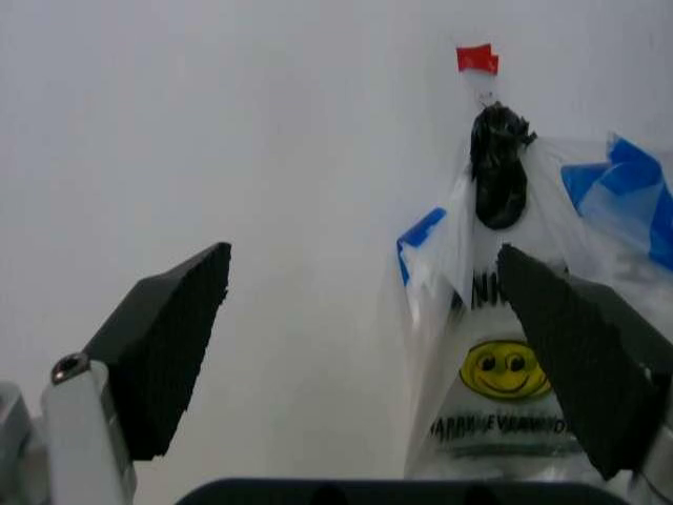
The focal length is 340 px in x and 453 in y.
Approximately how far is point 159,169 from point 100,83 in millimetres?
110

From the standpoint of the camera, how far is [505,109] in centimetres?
45.5

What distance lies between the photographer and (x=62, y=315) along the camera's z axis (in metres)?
0.43

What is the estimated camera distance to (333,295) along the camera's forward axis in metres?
0.46

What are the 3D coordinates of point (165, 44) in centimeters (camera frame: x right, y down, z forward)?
(-22.1, -20.4, 43.7)

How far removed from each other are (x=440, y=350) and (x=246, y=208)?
0.913 feet

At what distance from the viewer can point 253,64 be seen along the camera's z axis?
44.7 centimetres

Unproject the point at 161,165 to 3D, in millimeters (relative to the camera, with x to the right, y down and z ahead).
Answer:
(-227, -87, 440)

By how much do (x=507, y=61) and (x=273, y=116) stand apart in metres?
0.33

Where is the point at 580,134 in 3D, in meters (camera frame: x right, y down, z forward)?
(0.352, -0.130, 0.486)

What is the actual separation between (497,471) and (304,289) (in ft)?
1.04

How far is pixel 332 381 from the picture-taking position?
46.3 cm

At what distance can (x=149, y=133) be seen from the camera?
43.8 centimetres

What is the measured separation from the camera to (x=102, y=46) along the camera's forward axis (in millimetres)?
431

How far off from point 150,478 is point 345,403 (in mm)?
268

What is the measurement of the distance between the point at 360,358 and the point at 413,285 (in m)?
0.12

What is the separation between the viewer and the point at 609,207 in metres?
0.45

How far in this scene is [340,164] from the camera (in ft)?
1.51
